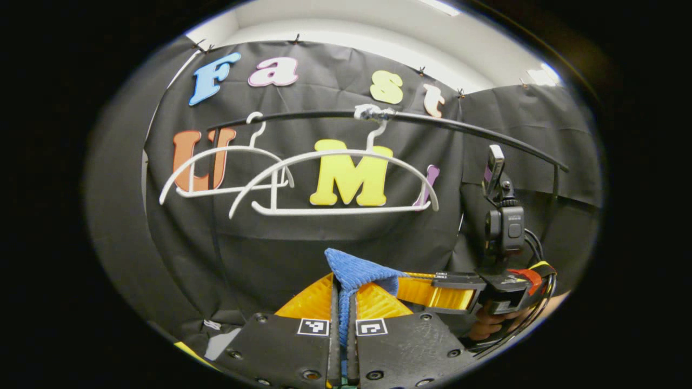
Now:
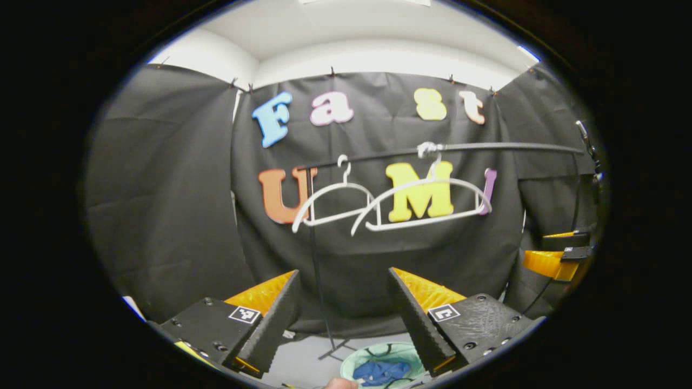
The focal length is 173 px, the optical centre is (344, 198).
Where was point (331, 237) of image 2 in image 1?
[242, 218]
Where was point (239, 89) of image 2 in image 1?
[198, 50]
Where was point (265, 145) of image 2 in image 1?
[191, 102]
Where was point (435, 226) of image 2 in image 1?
[362, 217]
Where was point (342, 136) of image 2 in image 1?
[275, 102]
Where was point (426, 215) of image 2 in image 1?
[354, 203]
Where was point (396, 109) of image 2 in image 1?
[346, 84]
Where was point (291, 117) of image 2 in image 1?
[229, 76]
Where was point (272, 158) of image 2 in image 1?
[194, 117]
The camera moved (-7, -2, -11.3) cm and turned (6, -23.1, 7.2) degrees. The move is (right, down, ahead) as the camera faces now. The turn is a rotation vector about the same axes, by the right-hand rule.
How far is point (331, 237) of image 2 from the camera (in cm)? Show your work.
In image 1: (242, 218)
Lens distortion: too large to triangulate
Depth by eye ≈ 77.4 cm
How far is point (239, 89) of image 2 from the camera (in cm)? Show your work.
In image 1: (198, 50)
Lens distortion: too large to triangulate
Depth by eye ≈ 77.2 cm
